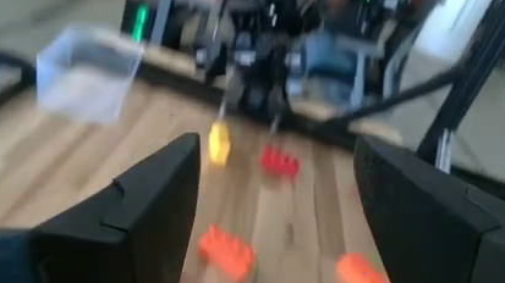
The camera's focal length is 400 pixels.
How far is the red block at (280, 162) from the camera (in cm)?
70.3
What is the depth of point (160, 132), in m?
0.659
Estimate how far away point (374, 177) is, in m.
0.095
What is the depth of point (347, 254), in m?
0.524
